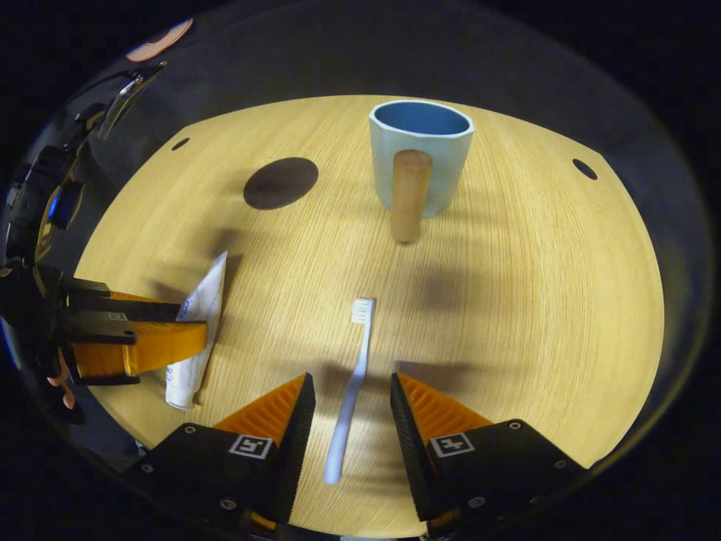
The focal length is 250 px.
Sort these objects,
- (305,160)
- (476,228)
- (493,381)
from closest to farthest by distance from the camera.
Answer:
(493,381) → (476,228) → (305,160)

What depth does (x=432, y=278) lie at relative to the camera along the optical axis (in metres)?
0.17

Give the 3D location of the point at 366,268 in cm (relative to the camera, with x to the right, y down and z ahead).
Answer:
(0.4, -0.2, 17.6)

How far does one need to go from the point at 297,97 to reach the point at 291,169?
0.33 m

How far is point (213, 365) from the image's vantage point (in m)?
0.15

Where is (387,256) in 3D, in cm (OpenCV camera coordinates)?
(2.1, -1.2, 17.9)

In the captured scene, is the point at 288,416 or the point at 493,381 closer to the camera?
the point at 288,416

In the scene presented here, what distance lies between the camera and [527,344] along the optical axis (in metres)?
0.14

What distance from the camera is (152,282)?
193 mm

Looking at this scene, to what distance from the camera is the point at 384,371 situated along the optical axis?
143 mm

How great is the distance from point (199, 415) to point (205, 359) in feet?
0.21

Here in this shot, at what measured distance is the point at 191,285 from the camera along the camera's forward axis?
0.18m

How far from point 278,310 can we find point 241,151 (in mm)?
281

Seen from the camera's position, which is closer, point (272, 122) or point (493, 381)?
point (493, 381)

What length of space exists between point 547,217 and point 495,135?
170 mm

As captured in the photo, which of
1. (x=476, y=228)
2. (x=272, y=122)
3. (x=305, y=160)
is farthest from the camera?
(x=272, y=122)

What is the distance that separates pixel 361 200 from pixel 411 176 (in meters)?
0.10

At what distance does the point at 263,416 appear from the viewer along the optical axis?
0.277ft

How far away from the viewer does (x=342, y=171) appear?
0.23 metres

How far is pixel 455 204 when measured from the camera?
0.20 metres

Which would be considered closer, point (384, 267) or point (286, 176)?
point (384, 267)

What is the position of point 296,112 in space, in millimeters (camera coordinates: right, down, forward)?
(-108, -318, 326)

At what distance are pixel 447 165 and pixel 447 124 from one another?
0.181 feet
